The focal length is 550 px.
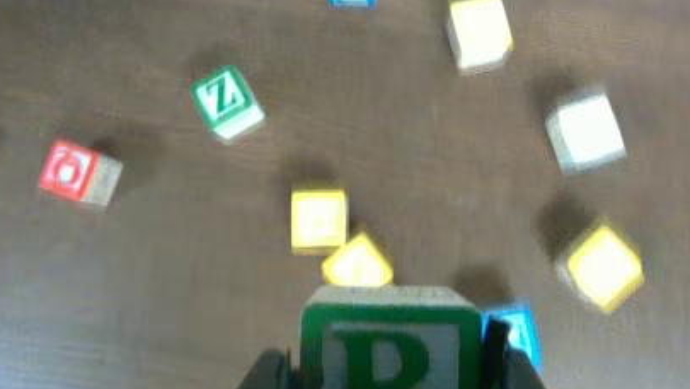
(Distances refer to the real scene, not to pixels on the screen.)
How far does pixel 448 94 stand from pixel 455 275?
0.114 m

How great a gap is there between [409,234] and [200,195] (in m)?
0.136

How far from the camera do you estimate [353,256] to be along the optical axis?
313 mm

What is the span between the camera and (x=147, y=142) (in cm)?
36.6

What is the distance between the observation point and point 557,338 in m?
0.328

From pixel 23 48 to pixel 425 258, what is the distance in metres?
0.308

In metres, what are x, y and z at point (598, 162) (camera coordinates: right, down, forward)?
(0.157, -0.020, 0.336)

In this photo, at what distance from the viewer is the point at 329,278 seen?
315mm

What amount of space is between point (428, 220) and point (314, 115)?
10.0 centimetres

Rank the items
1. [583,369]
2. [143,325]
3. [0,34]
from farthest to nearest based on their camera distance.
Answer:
[0,34] → [143,325] → [583,369]

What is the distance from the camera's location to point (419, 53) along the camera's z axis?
1.166ft

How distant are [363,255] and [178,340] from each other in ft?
0.437

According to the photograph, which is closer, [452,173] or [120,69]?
[452,173]

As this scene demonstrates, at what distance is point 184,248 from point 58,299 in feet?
0.289

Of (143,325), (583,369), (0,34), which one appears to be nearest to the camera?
(583,369)

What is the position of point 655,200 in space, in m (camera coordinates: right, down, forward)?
(0.190, 0.004, 0.331)

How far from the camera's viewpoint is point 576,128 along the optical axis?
310mm

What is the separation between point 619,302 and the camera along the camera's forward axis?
1.072 feet

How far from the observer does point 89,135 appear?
0.371 meters

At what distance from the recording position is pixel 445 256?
339 millimetres

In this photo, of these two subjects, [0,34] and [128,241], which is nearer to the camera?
[128,241]

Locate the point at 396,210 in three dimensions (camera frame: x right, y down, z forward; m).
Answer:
(0.032, 0.010, 0.346)
